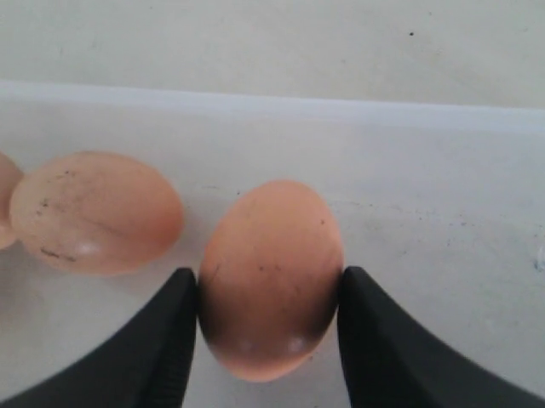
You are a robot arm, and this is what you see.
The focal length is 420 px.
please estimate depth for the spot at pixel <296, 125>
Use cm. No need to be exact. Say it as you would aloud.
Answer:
Eighteen centimetres.
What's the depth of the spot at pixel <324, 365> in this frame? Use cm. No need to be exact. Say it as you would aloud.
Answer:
Ten centimetres.
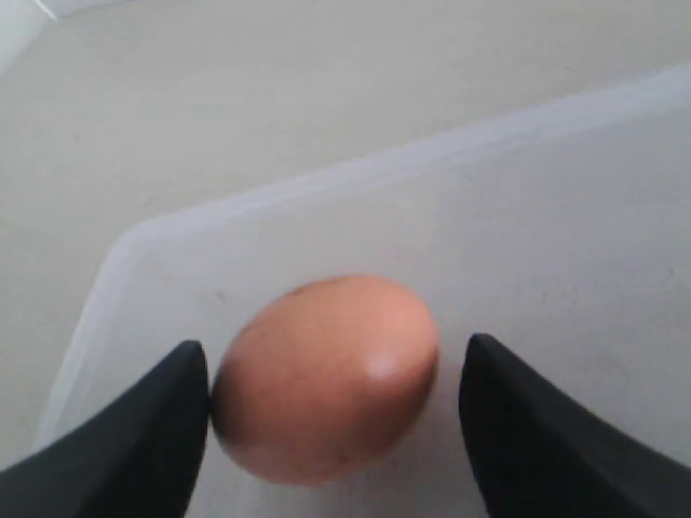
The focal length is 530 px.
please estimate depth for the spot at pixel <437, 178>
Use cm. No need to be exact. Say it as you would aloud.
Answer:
Nineteen centimetres.
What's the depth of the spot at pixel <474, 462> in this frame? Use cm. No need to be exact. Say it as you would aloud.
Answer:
Twelve centimetres.
